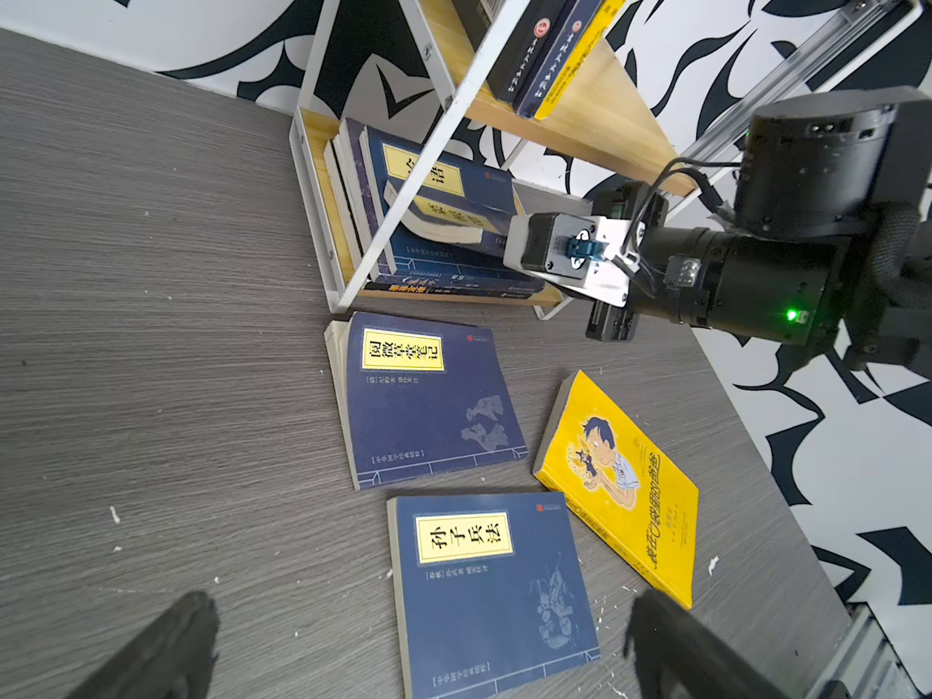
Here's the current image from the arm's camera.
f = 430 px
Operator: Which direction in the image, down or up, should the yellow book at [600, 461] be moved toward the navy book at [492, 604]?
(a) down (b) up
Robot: a
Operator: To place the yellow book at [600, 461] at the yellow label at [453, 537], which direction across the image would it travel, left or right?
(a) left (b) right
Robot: a
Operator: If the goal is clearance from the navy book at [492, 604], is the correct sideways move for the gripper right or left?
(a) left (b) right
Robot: a
